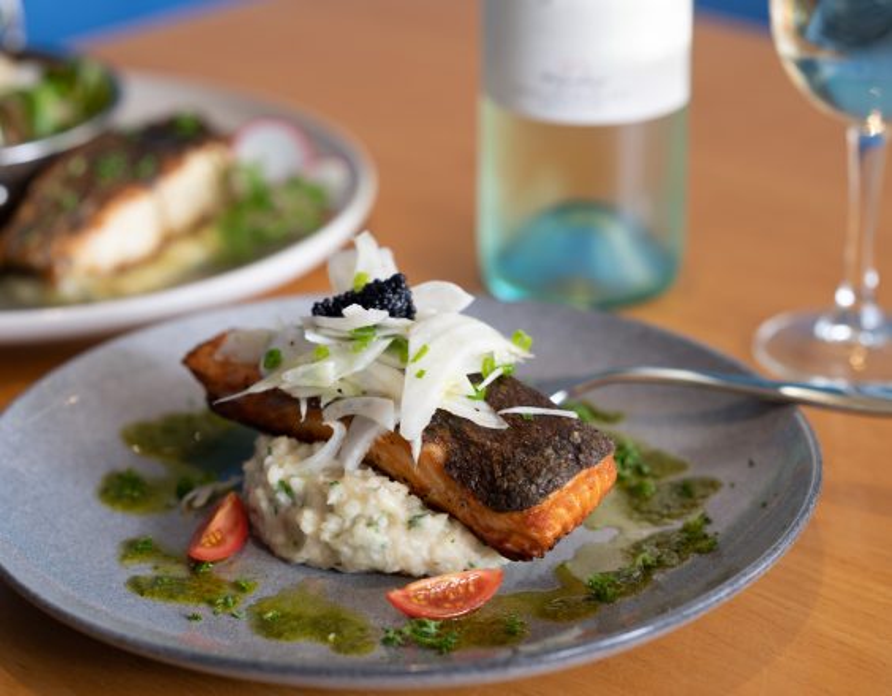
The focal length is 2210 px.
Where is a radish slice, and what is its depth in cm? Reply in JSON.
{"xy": [274, 147], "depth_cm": 101.7}
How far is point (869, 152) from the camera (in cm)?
81.5
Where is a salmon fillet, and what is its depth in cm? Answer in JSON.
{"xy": [453, 457], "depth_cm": 64.4}
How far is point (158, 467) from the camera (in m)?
0.72
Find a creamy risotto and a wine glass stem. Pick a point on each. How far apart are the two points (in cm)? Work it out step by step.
Creamy risotto: at (350, 516), depth ≈ 64.5 cm
Wine glass stem: at (861, 238), depth ≈ 84.0 cm
Difference in the image plane ≈ 20.7 cm
Depth difference = 84.0 - 64.5 = 19.5 cm
Straight-line distance = √(difference in the image plane² + depth difference²) = √(20.7² + 19.5²) = 28.4 cm
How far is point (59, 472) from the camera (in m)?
0.70
